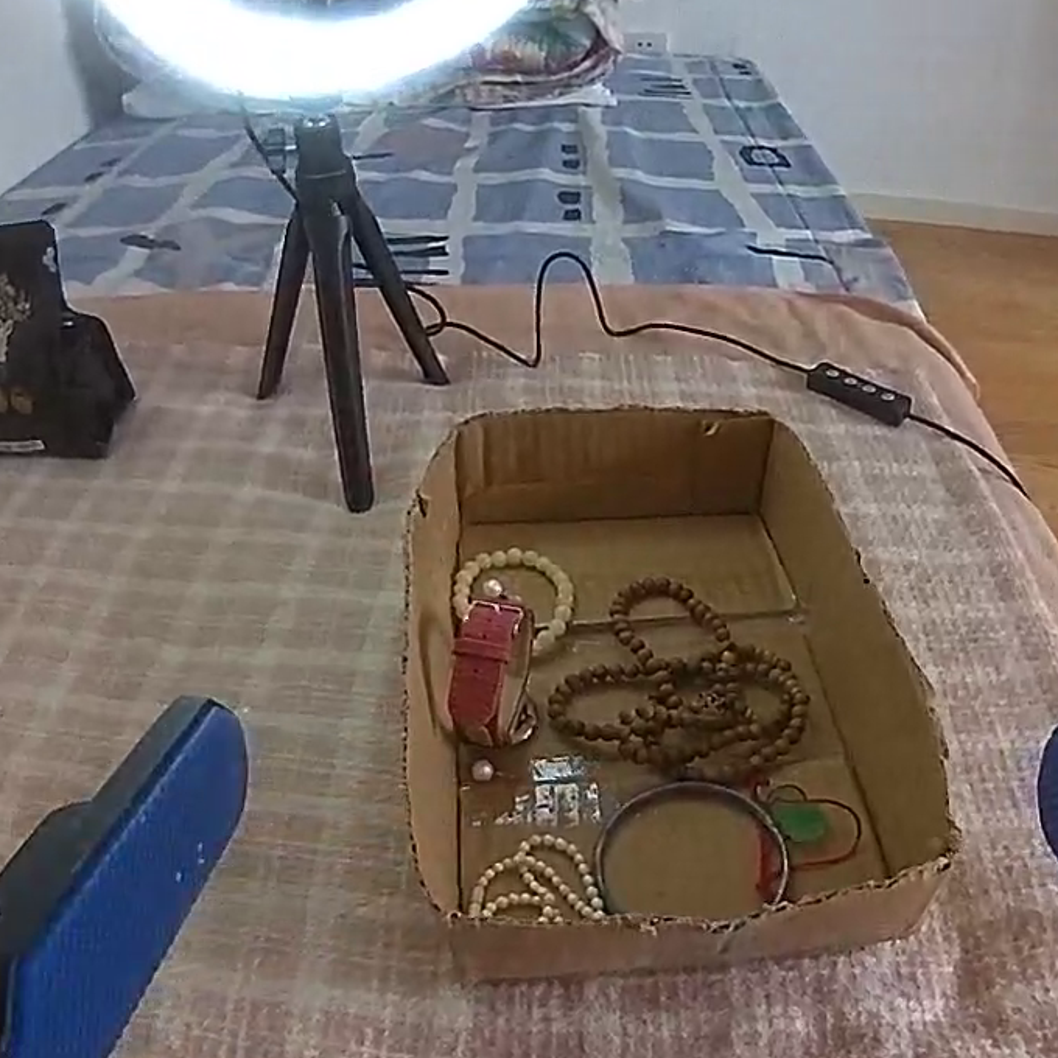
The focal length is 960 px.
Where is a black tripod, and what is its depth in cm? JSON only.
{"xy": [329, 226], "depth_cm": 47.8}
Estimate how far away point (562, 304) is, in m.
0.706
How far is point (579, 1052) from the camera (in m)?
0.260
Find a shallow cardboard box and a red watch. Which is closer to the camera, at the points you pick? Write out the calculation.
Shallow cardboard box: at (708, 500), depth ~ 49.0 cm
Red watch: at (492, 648), depth ~ 33.9 cm
Depths: 33.9 < 49.0
Answer: red watch
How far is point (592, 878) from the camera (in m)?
0.312
